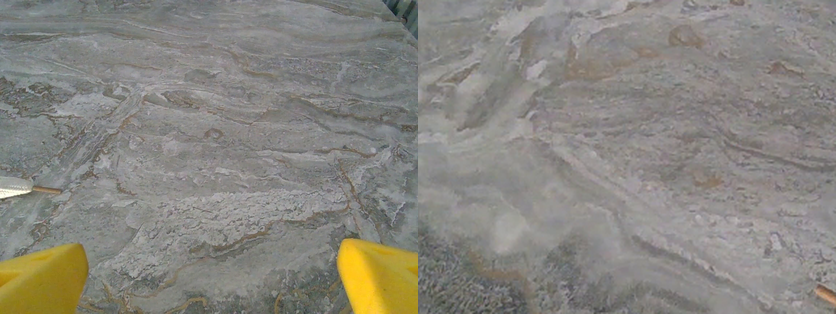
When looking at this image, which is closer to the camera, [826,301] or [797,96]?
[826,301]

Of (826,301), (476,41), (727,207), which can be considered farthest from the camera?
(476,41)

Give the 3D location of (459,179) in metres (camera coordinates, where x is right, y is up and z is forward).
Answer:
(-0.056, -0.008, 0.197)

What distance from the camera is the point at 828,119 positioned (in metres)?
0.201

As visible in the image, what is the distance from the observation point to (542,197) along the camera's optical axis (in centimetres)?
18.9

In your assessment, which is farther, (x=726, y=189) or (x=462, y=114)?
(x=462, y=114)

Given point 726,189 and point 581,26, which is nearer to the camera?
point 726,189

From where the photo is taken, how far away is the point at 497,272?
0.565 ft

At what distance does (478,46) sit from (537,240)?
101 millimetres

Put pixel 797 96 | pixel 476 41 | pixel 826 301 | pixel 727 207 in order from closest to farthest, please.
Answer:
pixel 826 301
pixel 727 207
pixel 797 96
pixel 476 41

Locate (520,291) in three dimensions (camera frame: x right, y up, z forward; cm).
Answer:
(-3.1, -4.0, 16.7)

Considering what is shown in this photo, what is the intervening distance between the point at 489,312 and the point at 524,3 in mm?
147

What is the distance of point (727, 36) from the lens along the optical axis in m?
0.235

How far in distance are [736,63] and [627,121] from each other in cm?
5.1

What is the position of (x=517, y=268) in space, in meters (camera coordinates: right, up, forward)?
(-0.033, -0.034, 0.172)

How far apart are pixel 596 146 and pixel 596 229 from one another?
1.37 inches

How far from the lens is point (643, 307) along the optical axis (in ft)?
0.526

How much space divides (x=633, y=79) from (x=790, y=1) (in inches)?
3.20

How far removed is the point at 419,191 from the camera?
0.639 feet

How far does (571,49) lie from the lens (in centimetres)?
23.7

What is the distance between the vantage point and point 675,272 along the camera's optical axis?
0.547 feet

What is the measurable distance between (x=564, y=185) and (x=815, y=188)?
8.3 cm

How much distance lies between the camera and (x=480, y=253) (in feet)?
0.581
